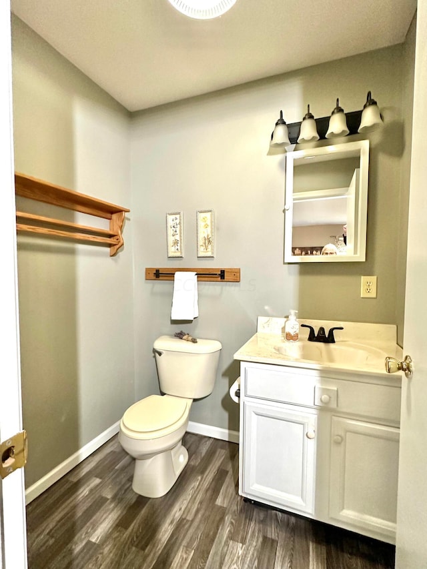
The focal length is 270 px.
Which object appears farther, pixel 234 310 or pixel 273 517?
pixel 234 310

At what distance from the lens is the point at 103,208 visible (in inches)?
71.4

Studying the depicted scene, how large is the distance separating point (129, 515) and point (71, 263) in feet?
4.65

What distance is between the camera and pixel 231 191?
1.85 metres

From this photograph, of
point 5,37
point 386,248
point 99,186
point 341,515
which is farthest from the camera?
point 99,186

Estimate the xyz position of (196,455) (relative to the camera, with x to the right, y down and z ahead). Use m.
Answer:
(-0.12, 1.15, 1.80)

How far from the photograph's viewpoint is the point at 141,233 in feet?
6.98

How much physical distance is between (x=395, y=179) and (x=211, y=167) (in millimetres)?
1128

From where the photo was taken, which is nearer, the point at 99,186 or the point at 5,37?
the point at 5,37

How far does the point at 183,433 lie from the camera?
5.00 ft

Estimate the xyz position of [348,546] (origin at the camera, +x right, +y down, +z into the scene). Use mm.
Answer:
(613, 1190, 1207)

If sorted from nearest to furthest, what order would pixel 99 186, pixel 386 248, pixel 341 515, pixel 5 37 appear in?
pixel 5 37, pixel 341 515, pixel 386 248, pixel 99 186

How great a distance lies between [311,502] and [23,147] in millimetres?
2242

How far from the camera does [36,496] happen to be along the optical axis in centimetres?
145

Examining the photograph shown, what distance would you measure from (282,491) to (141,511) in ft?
2.42

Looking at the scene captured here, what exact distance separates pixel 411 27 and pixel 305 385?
5.97 feet

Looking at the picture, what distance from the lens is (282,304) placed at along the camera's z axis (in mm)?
1745

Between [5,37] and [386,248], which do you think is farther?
[386,248]

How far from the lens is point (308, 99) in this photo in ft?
5.38

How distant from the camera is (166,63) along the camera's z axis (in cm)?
159

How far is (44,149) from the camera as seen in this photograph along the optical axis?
1.47 meters

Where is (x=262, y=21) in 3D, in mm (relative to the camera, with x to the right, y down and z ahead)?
(246, -1320, 1336)

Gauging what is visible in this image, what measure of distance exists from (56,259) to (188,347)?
3.19ft
